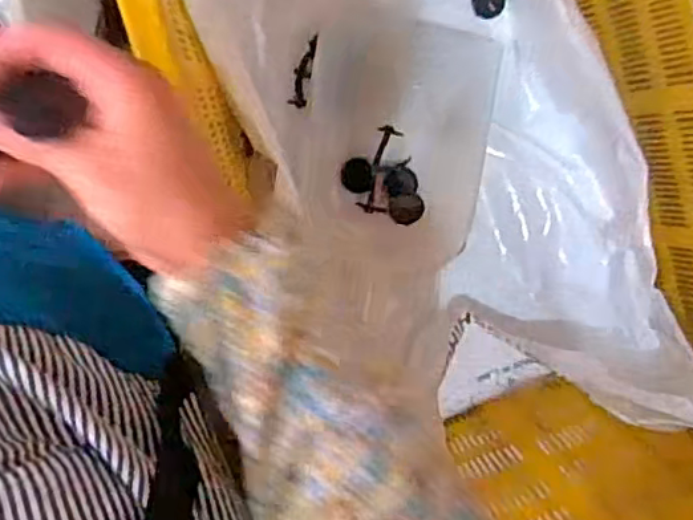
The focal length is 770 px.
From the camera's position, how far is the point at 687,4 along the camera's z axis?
64.1 centimetres

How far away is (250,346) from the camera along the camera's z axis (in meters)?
0.337

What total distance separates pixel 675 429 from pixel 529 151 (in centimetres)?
29.6

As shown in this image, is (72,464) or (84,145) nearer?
(84,145)

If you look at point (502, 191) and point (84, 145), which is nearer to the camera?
point (84, 145)

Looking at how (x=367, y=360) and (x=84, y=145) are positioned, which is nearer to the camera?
(x=84, y=145)

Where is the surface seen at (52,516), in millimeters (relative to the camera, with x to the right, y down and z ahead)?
(-144, 125, 383)

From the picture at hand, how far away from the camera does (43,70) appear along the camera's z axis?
0.310 meters

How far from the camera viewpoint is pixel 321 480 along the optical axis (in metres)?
0.370

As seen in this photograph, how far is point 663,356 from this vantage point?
775 millimetres

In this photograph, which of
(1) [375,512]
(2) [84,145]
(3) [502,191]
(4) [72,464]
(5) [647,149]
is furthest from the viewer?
(3) [502,191]

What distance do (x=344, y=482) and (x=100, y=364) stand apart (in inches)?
7.10

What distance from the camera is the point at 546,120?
0.798 metres

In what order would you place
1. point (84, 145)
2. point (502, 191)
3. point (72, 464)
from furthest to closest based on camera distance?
1. point (502, 191)
2. point (72, 464)
3. point (84, 145)

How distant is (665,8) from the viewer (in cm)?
66.2

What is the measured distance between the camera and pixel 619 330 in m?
0.804

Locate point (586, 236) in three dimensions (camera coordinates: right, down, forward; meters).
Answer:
(0.252, -0.026, 0.834)

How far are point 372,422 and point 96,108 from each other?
7.30 inches

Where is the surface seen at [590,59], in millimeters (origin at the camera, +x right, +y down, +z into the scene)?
(235, -195, 748)

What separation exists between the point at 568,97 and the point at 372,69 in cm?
20.0

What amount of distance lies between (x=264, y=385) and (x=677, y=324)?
0.579 metres

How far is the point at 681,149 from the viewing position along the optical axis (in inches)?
27.99

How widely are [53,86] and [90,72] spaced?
1.7 centimetres
